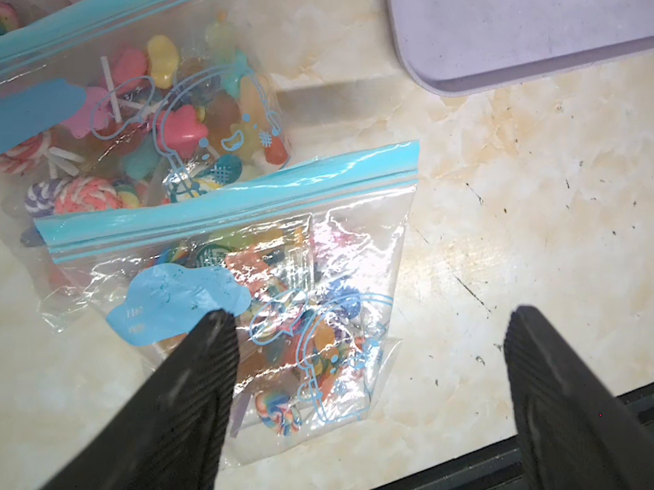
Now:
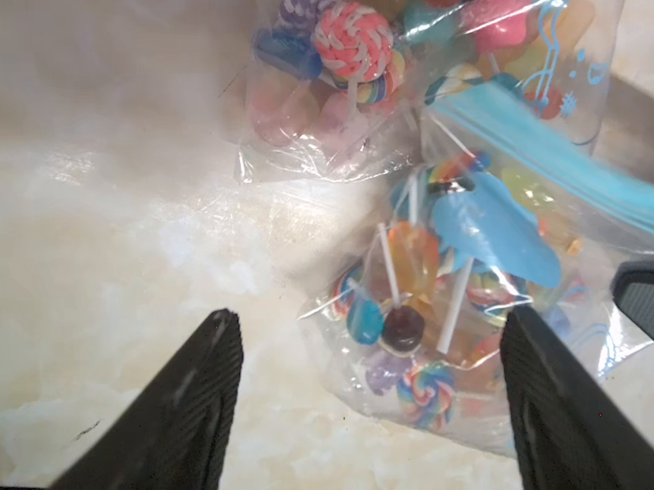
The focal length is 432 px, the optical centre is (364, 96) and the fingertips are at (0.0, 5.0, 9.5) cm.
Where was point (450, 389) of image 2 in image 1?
[287, 405]
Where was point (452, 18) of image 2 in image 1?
[151, 148]
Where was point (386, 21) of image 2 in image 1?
[103, 179]
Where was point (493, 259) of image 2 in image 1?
[228, 299]
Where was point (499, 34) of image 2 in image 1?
[181, 144]
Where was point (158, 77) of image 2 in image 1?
out of view
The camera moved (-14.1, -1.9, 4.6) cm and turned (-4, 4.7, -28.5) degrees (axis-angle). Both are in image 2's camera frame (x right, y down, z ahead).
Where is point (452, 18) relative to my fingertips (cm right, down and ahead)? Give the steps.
Match in image 1: (151, 148)
Lens distortion: small
Corrected for the turn = (151, 148) rotated by (4, -4.7, 28.5) degrees = (114, -1)
Parallax in x = 114 - 452 = -338 px
Pixels from centre = 114 - 364 = -250 px
Depth = (focal length · move right - pixels from centre · move ahead) / parallax = (432 · (-14.1) - (-250) · 4.6) / (-338) = (-6091.2 - (-1150)) / (-338) = -4941.2 / (-338) = 14.6 cm
Right of the camera = (x - centre x) · depth / focal length = (452 - 364) · 14.6 / 432 = 3.0 cm
Down from the camera = (y - centre y) · depth / focal length = (18 - 96) · 14.6 / 432 = -2.6 cm
From the fingertips = (right, down, depth) - fingertips = (3.0, -2.6, 14.6) - (0.0, 5.0, 9.5) = (3.0, -7.6, 5.1) cm
If I closed now, would that point be between the fingertips? no
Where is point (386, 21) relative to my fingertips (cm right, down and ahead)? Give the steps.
Match in image 1: (103, 179)
Lens distortion: small
Corrected for the turn = (103, 179) rotated by (4, -4.7, 28.5) degrees = (52, 3)
Parallax in x = 52 - 386 = -334 px
Pixels from centre = 52 - 364 = -312 px
Depth = (focal length · move right - pixels from centre · move ahead) / parallax = (432 · (-14.1) - (-312) · 4.6) / (-334) = (-6091.2 - (-1435.2)) / (-334) = -4656 / (-334) = 13.9 cm
Right of the camera = (x - centre x) · depth / focal length = (386 - 364) · 13.9 / 432 = 0.7 cm
Down from the camera = (y - centre y) · depth / focal length = (21 - 96) · 13.9 / 432 = -2.4 cm
From the fingertips = (right, down, depth) - fingertips = (0.7, -2.4, 13.9) - (0.0, 5.0, 9.5) = (0.7, -7.4, 4.4) cm
If I closed now, would that point be between the fingertips? no
